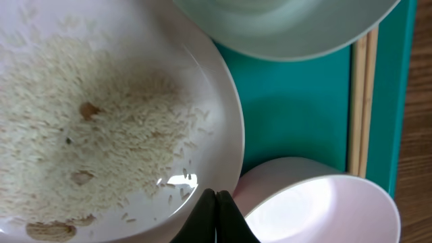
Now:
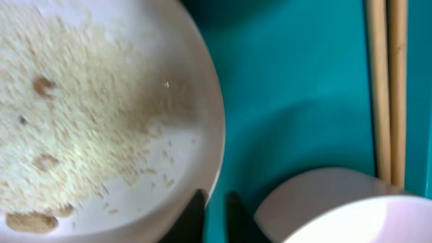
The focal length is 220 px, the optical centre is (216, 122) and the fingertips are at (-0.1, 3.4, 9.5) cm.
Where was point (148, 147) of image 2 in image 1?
[170, 164]
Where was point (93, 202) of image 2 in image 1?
[113, 213]
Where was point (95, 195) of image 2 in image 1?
[117, 206]
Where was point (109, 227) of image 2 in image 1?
[125, 235]
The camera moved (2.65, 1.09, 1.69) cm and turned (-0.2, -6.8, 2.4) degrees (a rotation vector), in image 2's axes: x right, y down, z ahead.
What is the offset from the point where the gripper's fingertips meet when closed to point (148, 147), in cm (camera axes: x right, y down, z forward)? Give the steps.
Match in image 1: (170, 164)
Lens distortion: small
Corrected for the turn = (170, 164) rotated by (0.2, 6.8, -2.4) degrees = (198, 164)
Disparity in x = 198 - 148 = 50 px
Pixels from centre = 198 - 216 = -18 px
Depth = (focal length * move right - pixels from centre * move ahead) / disparity = (220 * 2.65 - (-18) * 1.69) / 50 = (583 - (-30.42)) / 50 = 613.42 / 50 = 12.3 cm
Right of the camera = (x - centre x) * depth / focal length = (148 - 216) * 12.3 / 220 = -3.8 cm
Down from the camera = (y - centre y) * depth / focal length = (147 - 122) * 12.3 / 220 = 1.4 cm
From the fingertips = (right, down, depth) - fingertips = (-3.8, 1.4, 12.3) - (-0.1, 3.4, 9.5) = (-3.7, -2.0, 2.8) cm
Between the fingers? no
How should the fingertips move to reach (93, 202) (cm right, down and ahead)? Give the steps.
Match in image 1: (113, 213)
Lens distortion: small
Corrected for the turn = (113, 213) rotated by (0.2, 6.8, -2.4) degrees = (147, 212)
Disparity in x = 147 - 93 = 54 px
Pixels from centre = 147 - 216 = -69 px
Depth = (focal length * move right - pixels from centre * move ahead) / disparity = (220 * 2.65 - (-69) * 1.69) / 54 = (583 - (-116.61)) / 54 = 699.61 / 54 = 13.0 cm
Right of the camera ~ -7.4 cm
Down from the camera ~ 4.8 cm
From the fingertips = (right, down, depth) - fingertips = (-7.4, 4.8, 13.0) - (-0.1, 3.4, 9.5) = (-7.3, 1.4, 3.5) cm
Between the fingers? no
